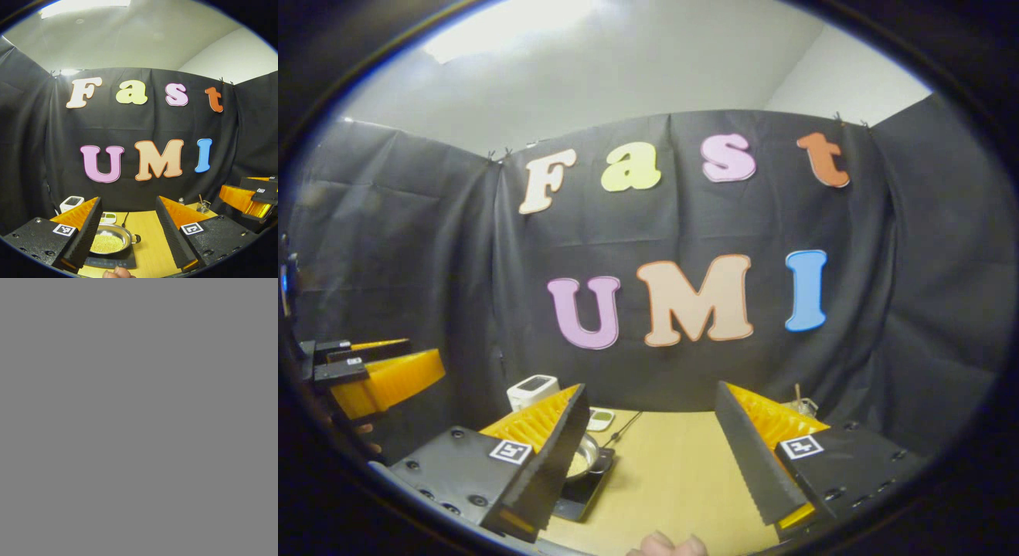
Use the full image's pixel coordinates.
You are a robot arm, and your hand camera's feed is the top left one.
Operator: Estimate how far from the lens the divided dish seen at column 108, row 218 is.
Robot: 663 millimetres.
Operator: How much more remote from the camera is the spot at column 148, row 91 than the white toaster seen at column 72, row 202?
Robot: 220 millimetres.
Operator: How far into the scene is the spot at column 110, row 154, counting from the camera?
Robot: 777 millimetres.
Operator: Which is closer: the spot at column 147, row 107, the spot at column 194, row 219?
Robot: The spot at column 194, row 219.
Operator: Please report the distance between the lens and the spot at column 71, row 159.
Robot: 761 millimetres.
Operator: I'm wondering how far the divided dish seen at column 108, row 218 is from the white toaster seen at column 72, row 202.
Robot: 276 millimetres.
